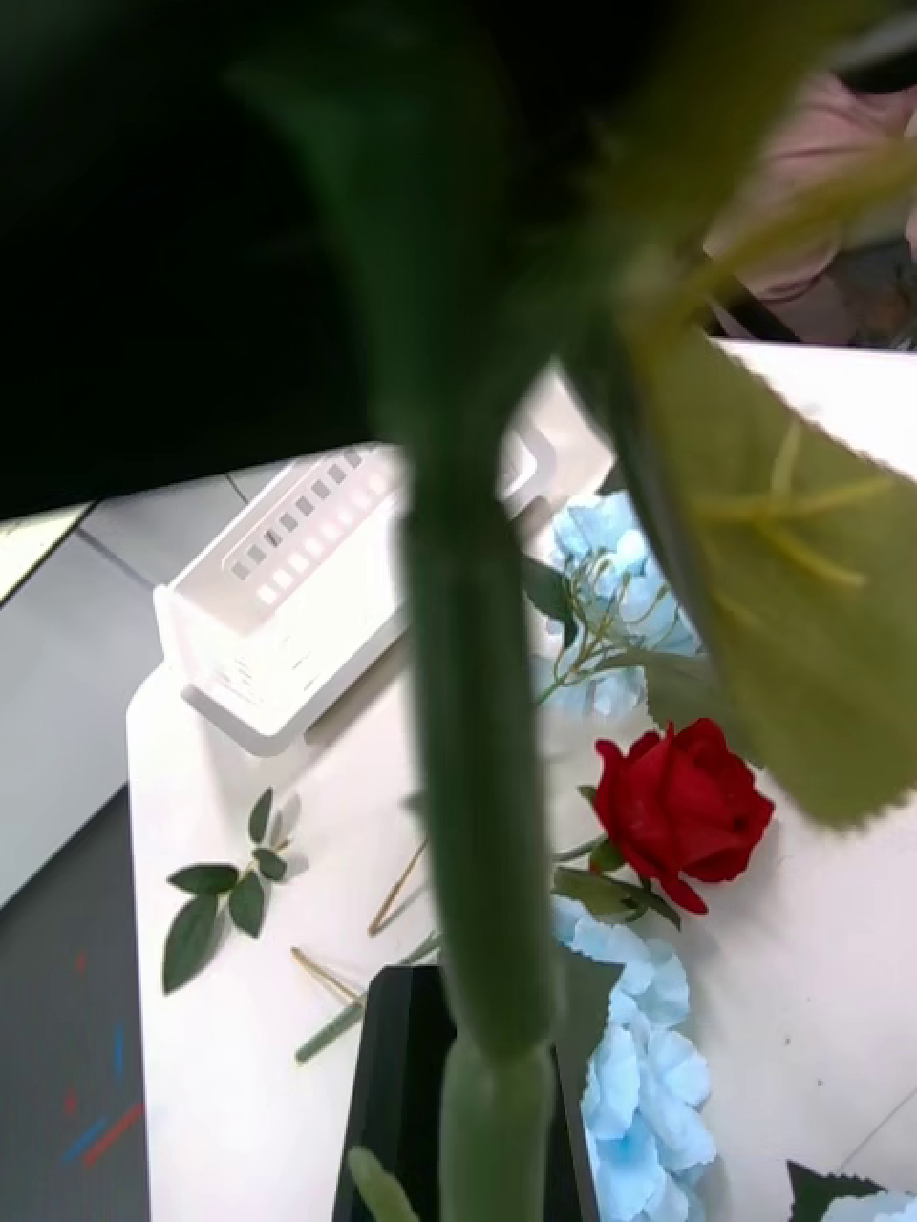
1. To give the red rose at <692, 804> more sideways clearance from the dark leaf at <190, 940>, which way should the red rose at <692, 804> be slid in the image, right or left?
right
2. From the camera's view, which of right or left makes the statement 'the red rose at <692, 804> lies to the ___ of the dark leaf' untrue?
left
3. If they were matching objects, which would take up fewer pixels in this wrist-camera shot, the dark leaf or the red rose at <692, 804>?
the dark leaf
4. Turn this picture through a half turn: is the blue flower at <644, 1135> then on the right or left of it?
left
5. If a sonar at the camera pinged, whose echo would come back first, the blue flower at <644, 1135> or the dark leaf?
the blue flower
